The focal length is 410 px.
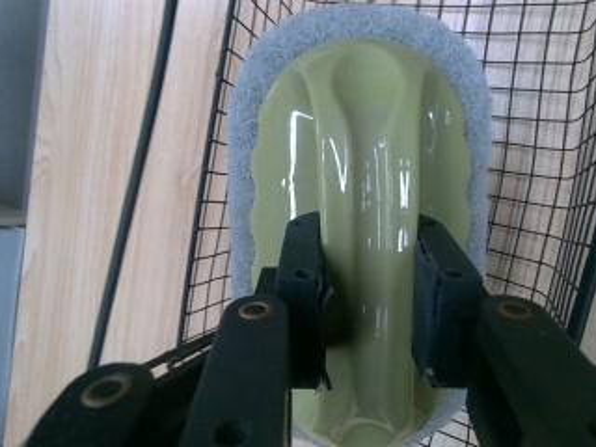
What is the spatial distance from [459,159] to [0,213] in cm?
160.1

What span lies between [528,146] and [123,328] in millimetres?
300

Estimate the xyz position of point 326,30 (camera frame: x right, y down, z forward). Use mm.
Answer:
(8, -51, 107)

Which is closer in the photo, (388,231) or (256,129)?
(388,231)

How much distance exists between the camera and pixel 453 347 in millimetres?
78

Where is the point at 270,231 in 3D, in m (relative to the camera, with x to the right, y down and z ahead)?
(-0.007, 0.002, 0.111)

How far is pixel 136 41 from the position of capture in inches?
11.88

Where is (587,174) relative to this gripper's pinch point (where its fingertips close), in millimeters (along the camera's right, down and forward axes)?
(114, -30, 60)

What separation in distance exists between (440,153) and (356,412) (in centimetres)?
6.6

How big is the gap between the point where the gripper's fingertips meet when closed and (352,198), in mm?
31

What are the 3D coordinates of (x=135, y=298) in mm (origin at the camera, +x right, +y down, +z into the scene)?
(-122, 57, 310)

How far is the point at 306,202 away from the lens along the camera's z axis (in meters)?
0.10

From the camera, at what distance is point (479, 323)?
7.1cm

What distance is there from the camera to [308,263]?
81mm

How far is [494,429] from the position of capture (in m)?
0.07

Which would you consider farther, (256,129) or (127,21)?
(127,21)

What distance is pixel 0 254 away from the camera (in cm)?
128.6

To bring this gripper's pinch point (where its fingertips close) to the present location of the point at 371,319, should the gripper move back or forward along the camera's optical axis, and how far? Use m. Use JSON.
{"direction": "back", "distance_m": 0.026}

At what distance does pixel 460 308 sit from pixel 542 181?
141 mm

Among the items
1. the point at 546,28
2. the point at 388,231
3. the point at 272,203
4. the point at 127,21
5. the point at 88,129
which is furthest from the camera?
the point at 88,129

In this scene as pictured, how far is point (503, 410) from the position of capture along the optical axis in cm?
6.1

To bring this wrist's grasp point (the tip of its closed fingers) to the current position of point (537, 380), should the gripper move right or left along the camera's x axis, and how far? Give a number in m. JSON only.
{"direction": "right", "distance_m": 0.017}

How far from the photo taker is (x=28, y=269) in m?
0.37

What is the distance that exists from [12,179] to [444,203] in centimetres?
172.1

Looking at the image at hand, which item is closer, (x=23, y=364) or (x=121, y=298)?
(x=121, y=298)

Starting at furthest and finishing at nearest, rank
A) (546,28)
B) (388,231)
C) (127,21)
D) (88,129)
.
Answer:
(88,129) > (127,21) > (546,28) > (388,231)

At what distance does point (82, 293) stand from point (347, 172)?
32.2cm
